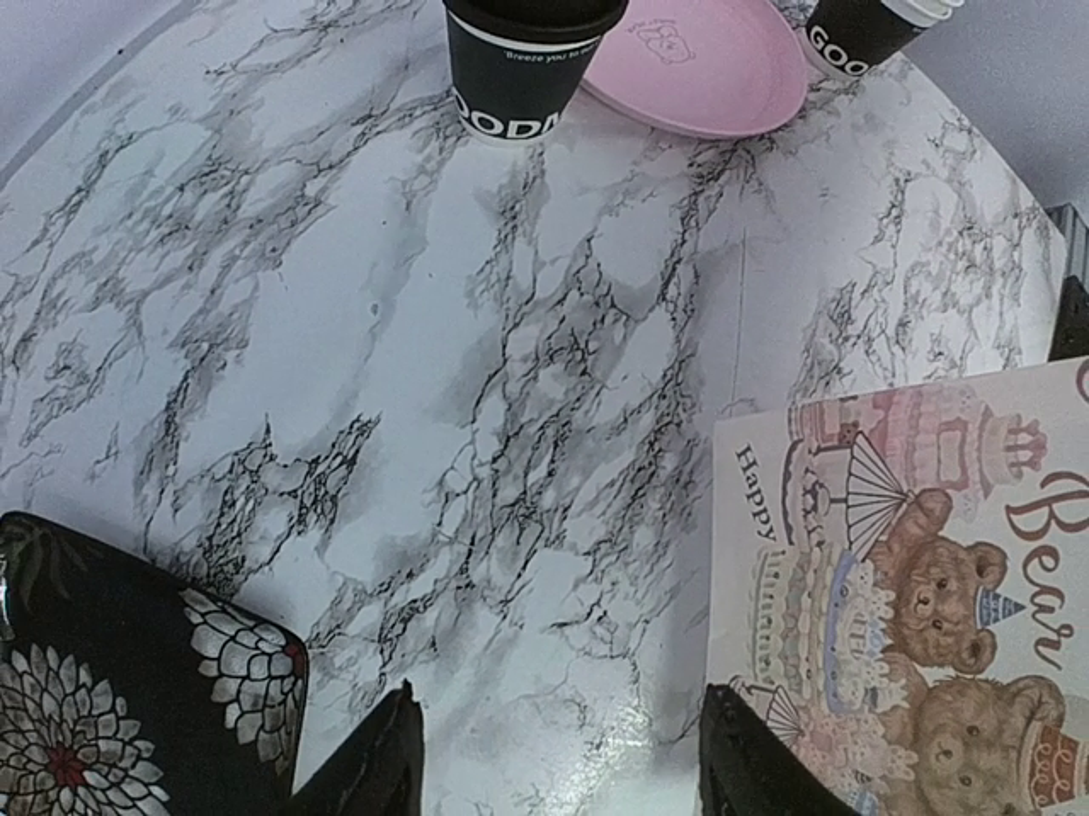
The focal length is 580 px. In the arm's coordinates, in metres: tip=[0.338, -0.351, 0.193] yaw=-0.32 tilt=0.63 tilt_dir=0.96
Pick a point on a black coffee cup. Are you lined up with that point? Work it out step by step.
Black coffee cup: at (519, 51)
Spot straight below the gripper: (485, 590)
Gap right in the image ≈ 0.004 m
Gap up in the image ≈ 0.231 m
Image right, in the arm's axes = (cos(yaw), sin(yaw)) = (cos(-0.32), sin(-0.32)) = (0.949, -0.315)
Image up, in the arm's axes = (-sin(yaw), cos(yaw)) = (0.315, 0.949)
Move = gap right * image right + gap up * image up = 0.004 * (0.949, -0.315) + 0.231 * (0.315, 0.949) = (0.077, 0.218) m
Target = tip + move = (0.338, -0.351) + (0.077, 0.218) = (0.415, -0.133) m
Length of the move = sqrt(0.077^2 + 0.218^2) = 0.231 m
Lined up (within 0.02 m)? 0.231 >= 0.02, so no
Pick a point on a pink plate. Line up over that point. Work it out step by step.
Pink plate: at (712, 68)
Spot straight below the gripper: (485, 590)
Gap right in the image ≈ 0.149 m
Gap up in the image ≈ 0.334 m
Image right, in the arm's axes = (cos(yaw), sin(yaw)) = (cos(-0.32), sin(-0.32)) = (0.949, -0.315)
Image up, in the arm's axes = (-sin(yaw), cos(yaw)) = (0.315, 0.949)
Move = gap right * image right + gap up * image up = 0.149 * (0.949, -0.315) + 0.334 * (0.315, 0.949) = (0.247, 0.270) m
Target = tip + move = (0.338, -0.351) + (0.247, 0.270) = (0.585, -0.081) m
Length of the move = sqrt(0.247^2 + 0.270^2) = 0.366 m
Lined up to begin with (within 0.02 m)? 0.366 >= 0.02, so no
